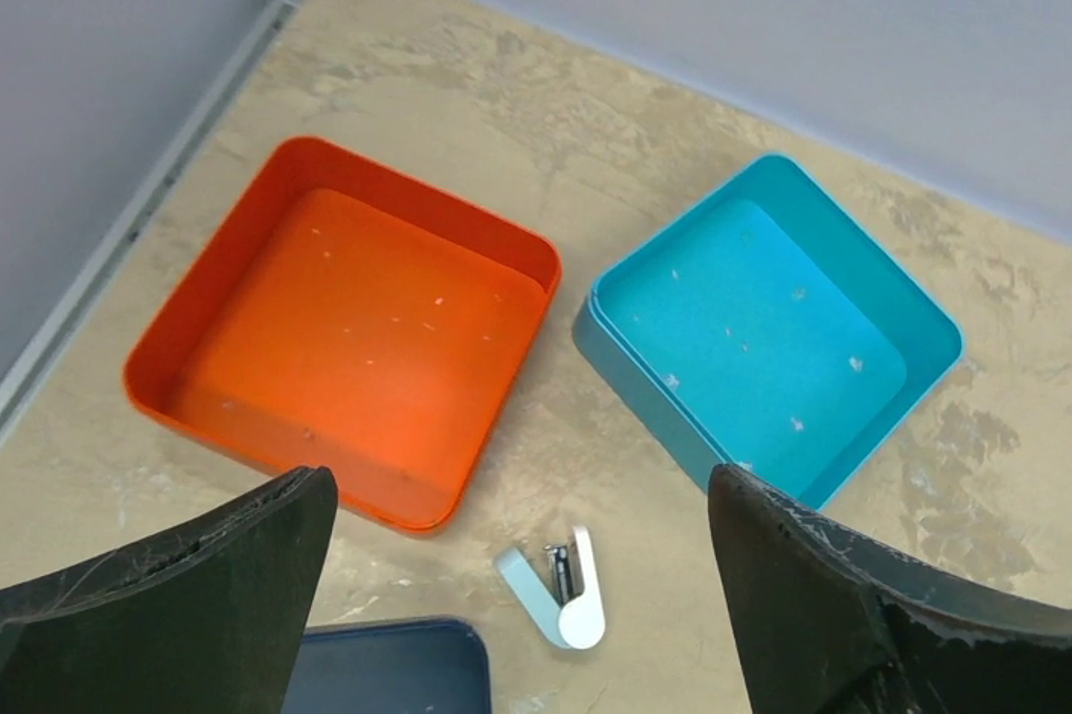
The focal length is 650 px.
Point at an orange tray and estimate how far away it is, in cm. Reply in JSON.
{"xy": [331, 352], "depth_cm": 40.2}
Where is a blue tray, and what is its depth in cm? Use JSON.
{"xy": [763, 337], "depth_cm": 45.2}
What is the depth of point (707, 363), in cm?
44.0
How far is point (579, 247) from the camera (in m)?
0.453
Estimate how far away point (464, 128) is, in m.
0.470
